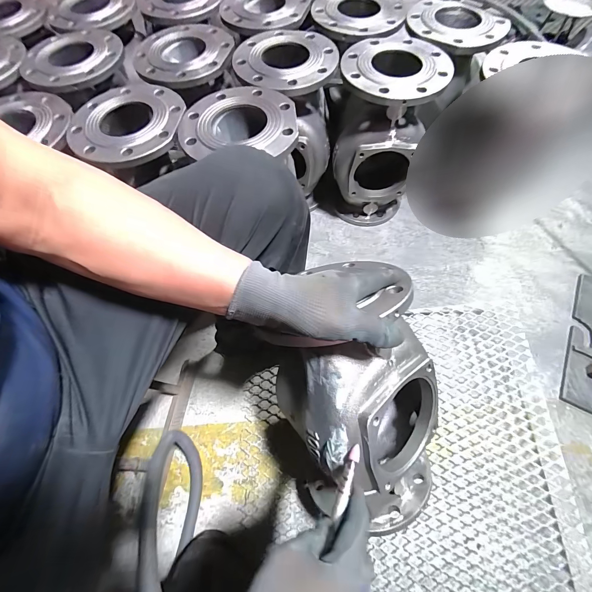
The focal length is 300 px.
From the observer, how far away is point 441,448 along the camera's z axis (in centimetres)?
61.6

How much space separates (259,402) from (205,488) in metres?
0.194

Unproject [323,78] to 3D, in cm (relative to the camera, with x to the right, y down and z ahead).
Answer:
(5.3, -42.1, 58.0)

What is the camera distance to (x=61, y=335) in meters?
0.324

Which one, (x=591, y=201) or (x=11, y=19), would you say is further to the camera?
(x=591, y=201)

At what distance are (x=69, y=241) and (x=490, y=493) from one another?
0.776m

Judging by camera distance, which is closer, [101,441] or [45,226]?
[45,226]

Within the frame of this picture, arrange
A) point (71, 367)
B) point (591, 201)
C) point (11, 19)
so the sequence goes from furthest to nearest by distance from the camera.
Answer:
point (591, 201) → point (11, 19) → point (71, 367)

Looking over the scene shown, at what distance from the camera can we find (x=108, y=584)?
538 mm

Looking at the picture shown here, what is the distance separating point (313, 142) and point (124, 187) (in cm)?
51.3

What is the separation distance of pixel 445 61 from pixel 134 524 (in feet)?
3.546

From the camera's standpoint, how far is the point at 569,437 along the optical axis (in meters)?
0.624

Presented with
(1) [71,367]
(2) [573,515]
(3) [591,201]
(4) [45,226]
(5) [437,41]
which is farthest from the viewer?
(3) [591,201]

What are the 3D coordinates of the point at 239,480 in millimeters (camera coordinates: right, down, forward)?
(-115, 378, 611)

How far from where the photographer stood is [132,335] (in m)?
0.336

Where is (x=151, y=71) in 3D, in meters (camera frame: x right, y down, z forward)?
(-0.291, -0.453, 0.604)

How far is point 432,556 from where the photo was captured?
54.5 centimetres

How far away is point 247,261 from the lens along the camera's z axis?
0.945 feet

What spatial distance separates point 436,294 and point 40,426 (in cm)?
77.9

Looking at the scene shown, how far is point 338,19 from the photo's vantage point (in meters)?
0.646

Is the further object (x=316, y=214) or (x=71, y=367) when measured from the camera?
(x=316, y=214)

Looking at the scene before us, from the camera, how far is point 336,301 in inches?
11.08

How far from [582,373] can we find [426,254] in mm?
425
